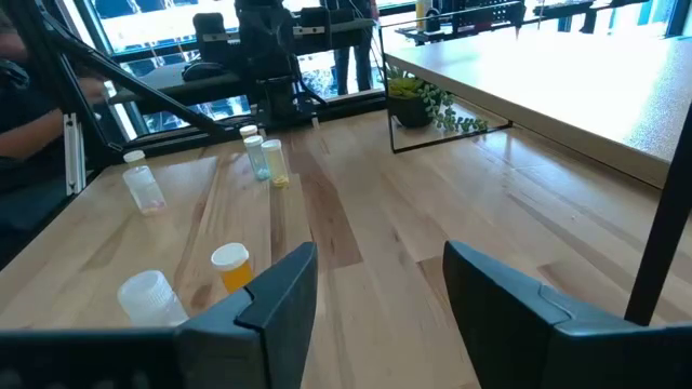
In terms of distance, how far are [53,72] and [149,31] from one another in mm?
3118

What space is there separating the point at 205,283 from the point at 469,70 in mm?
316

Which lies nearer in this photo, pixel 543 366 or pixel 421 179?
pixel 543 366

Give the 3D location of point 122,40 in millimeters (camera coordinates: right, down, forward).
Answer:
(-2067, -1385, 3106)

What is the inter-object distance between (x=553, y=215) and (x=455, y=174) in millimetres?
132

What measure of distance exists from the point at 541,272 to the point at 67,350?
31.8 centimetres

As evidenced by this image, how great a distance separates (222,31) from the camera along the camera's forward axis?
485 millimetres

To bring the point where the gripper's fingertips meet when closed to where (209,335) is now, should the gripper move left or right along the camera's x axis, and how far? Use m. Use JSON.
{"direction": "left", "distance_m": 0.027}

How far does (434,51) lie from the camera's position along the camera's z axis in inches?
16.63

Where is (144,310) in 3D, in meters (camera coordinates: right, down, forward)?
(-0.149, 0.082, 0.247)

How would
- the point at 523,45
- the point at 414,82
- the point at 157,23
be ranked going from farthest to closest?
the point at 157,23 > the point at 414,82 > the point at 523,45

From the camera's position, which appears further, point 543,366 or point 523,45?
point 523,45

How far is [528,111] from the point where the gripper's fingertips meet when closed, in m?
0.155

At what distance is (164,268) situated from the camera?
36.4 cm

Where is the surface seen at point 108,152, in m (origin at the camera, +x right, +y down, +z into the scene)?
(-0.462, -0.080, 0.656)

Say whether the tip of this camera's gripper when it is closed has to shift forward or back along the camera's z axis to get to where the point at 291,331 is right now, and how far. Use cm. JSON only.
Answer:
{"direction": "back", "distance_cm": 3.5}

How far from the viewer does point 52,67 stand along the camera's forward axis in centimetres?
57.6

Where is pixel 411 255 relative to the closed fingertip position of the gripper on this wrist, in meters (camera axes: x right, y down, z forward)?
(0.044, 0.038, 0.221)

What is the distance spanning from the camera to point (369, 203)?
422 millimetres

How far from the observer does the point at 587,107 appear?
19.7 cm

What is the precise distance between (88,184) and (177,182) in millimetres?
185

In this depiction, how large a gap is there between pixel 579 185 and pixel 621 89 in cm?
20.3

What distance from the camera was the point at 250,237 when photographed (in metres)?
0.395

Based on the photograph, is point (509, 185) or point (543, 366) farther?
point (509, 185)

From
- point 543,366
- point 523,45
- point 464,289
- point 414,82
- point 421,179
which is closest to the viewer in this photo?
point 543,366

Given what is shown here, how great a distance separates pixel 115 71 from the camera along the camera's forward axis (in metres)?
0.603

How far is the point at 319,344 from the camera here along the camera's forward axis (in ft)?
0.850
